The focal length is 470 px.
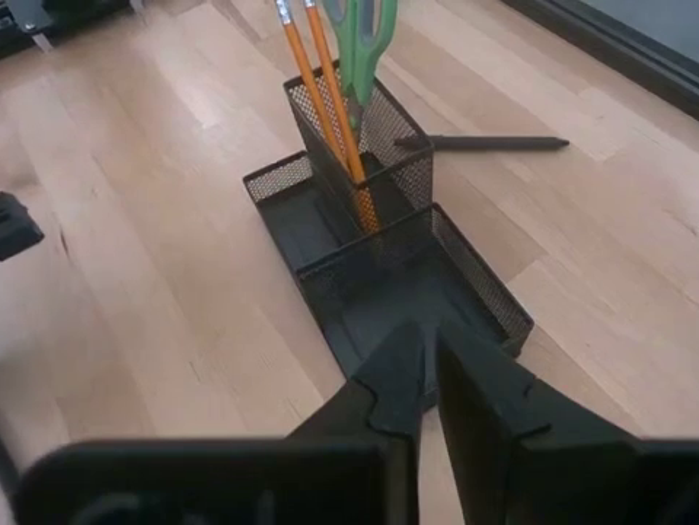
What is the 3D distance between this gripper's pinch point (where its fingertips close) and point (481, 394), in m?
0.038

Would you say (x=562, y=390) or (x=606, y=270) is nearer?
(x=562, y=390)

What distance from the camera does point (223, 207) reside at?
1.323 feet

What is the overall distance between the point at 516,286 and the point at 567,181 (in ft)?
0.357

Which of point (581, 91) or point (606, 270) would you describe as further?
point (581, 91)

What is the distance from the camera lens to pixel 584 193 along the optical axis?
359mm

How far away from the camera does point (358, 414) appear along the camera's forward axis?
6.2 cm

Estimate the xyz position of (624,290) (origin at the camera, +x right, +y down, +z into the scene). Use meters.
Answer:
(0.194, 0.020, 0.313)

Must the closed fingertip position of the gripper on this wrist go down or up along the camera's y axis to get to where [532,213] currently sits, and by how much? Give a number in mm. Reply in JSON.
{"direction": "up", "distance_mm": 56}

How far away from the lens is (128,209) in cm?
41.7

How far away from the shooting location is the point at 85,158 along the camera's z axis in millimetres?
458

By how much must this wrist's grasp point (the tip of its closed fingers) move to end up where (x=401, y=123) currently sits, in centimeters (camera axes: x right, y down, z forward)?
(1.5, -11.2, 20.6)

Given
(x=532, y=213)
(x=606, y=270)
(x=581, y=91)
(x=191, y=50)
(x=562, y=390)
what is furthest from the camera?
(x=191, y=50)

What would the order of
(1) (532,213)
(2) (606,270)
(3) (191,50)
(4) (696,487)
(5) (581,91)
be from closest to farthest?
(4) (696,487), (2) (606,270), (1) (532,213), (5) (581,91), (3) (191,50)

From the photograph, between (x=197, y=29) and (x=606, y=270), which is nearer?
(x=606, y=270)

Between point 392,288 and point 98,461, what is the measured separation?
1.008ft

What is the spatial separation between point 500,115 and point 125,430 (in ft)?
1.261

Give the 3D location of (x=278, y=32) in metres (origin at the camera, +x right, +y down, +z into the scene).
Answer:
(-0.077, -0.254, 0.524)

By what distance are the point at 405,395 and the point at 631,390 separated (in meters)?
0.278

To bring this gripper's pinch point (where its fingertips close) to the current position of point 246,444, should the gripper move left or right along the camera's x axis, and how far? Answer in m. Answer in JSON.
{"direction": "left", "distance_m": 0.028}

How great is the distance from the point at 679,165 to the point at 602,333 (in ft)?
0.564

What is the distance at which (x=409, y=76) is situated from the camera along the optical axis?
458 millimetres

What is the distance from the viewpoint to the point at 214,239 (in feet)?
1.272

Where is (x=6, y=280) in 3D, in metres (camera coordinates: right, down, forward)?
(-0.273, 0.014, 0.397)

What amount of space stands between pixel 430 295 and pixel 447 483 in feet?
0.403

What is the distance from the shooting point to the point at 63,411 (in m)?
0.332

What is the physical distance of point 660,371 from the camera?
28.2 centimetres
